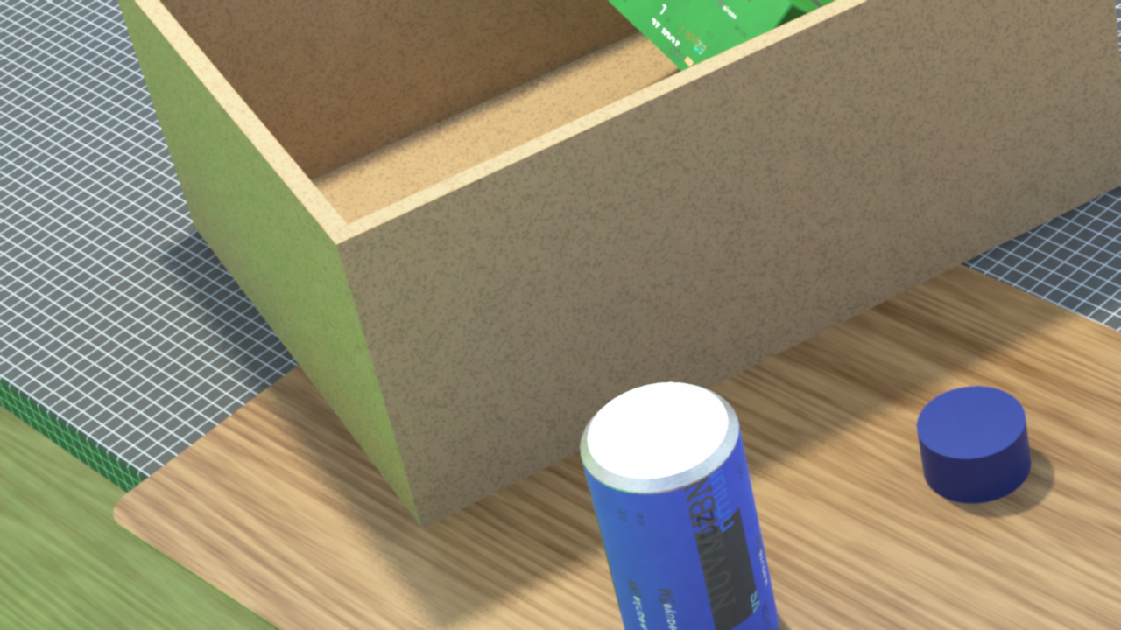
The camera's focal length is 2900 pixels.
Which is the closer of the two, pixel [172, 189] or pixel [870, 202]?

pixel [870, 202]

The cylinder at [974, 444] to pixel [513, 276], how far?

~0.2 metres

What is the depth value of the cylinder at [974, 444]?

~1.3 metres

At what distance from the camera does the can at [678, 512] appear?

~1.2 metres

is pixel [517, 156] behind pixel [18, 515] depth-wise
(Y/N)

N

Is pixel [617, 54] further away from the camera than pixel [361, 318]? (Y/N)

Y

